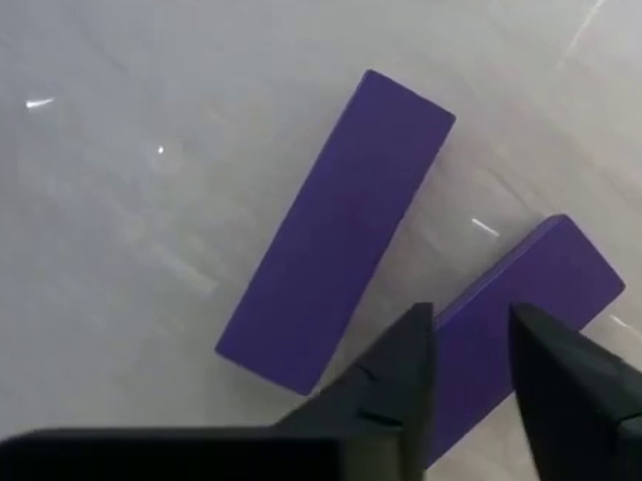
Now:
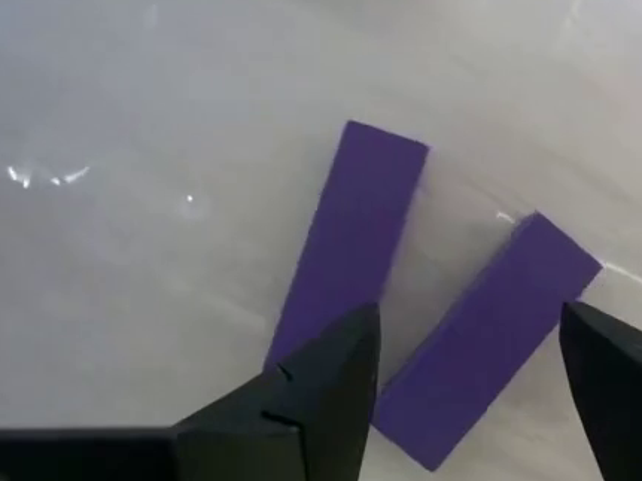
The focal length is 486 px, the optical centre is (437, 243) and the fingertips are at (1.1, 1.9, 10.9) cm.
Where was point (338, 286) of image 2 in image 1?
[322, 262]
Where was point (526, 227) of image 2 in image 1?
[550, 228]
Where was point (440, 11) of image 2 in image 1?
out of view
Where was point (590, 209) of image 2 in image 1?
[617, 220]
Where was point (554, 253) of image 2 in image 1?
[578, 263]
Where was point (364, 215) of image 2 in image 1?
[367, 182]
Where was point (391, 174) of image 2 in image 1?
[407, 140]
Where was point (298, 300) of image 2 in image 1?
[273, 271]
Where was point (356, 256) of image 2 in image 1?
[350, 230]
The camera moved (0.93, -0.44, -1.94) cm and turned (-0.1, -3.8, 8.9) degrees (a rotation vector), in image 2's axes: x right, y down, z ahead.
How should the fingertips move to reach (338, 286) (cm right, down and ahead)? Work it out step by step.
In image 1: (322, 262)
Lens distortion: small
With the camera's turn undone = (322, 262) rotated by (0.1, 3.8, -8.9) degrees = (360, 276)
Disparity in x = 360 - 338 = 22 px
Pixels from centre = 360 - 437 = -77 px
Depth = (focal length * move right - pixels from centre * move ahead) / disparity = (486 * 0.93 - (-77) * (-1.94)) / 22 = (451.98 - 149.38) / 22 = 302.6 / 22 = 13.8 cm
Right of the camera = (x - centre x) * depth / focal length = (338 - 437) * 13.8 / 486 = -2.8 cm
Down from the camera = (y - centre y) * depth / focal length = (286 - 243) * 13.8 / 486 = 1.2 cm
From the fingertips = (right, down, depth) - fingertips = (-2.8, 1.2, 13.8) - (1.1, 1.9, 10.9) = (-3.9, -0.7, 2.9) cm
Between the fingers? no
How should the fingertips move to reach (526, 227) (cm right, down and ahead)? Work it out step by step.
In image 1: (550, 228)
Lens distortion: small
With the camera's turn undone = (550, 228) rotated by (0.1, 3.8, -8.9) degrees = (581, 207)
Disparity in x = 581 - 526 = 55 px
Pixels from centre = 581 - 437 = 144 px
Depth = (focal length * move right - pixels from centre * move ahead) / disparity = (486 * 0.93 - 144 * (-1.94)) / 55 = (451.98 - (-279.36)) / 55 = 731.34 / 55 = 13.3 cm
Right of the camera = (x - centre x) * depth / focal length = (526 - 437) * 13.3 / 486 = 2.4 cm
Down from the camera = (y - centre y) * depth / focal length = (227 - 243) * 13.3 / 486 = -0.4 cm
From the fingertips = (right, down, depth) - fingertips = (2.4, -0.4, 13.3) - (1.1, 1.9, 10.9) = (1.3, -2.3, 2.4) cm
Between the fingers? no
